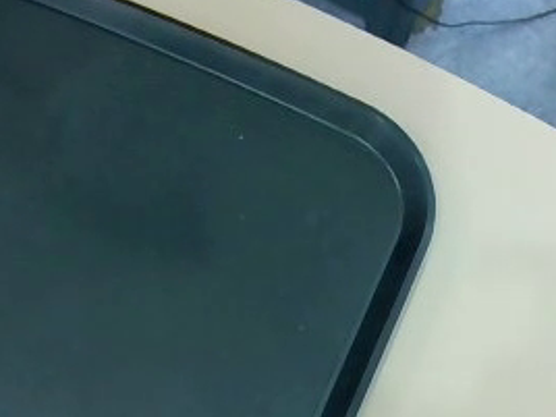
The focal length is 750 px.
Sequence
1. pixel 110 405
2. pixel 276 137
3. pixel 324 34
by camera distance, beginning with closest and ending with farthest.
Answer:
pixel 110 405, pixel 276 137, pixel 324 34

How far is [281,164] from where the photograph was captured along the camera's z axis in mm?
384

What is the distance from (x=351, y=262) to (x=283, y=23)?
14.7 cm

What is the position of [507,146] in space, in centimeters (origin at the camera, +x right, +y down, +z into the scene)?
(12.6, -3.7, 40.5)

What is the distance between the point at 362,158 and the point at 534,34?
129.0 cm

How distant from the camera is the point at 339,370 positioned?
345 mm

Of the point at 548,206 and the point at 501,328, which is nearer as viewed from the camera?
the point at 501,328

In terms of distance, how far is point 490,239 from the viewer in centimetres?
38.2

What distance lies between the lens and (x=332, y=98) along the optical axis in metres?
0.390

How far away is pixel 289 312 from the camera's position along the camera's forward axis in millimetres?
354

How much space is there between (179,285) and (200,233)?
0.092ft

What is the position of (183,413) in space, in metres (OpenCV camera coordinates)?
(-0.044, 0.093, 0.332)

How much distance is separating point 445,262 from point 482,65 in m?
1.201

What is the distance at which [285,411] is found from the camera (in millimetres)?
336

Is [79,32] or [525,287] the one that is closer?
[525,287]

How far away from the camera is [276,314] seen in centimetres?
35.3

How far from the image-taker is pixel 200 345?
1.131 feet

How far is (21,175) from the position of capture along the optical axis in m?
0.371

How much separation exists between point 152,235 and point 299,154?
0.282 ft

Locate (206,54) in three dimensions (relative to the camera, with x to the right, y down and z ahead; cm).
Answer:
(-3.9, -8.3, 39.8)

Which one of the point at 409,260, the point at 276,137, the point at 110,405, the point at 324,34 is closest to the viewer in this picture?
the point at 110,405

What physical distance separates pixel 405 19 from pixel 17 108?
114.5cm

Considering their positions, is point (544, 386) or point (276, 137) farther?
point (276, 137)
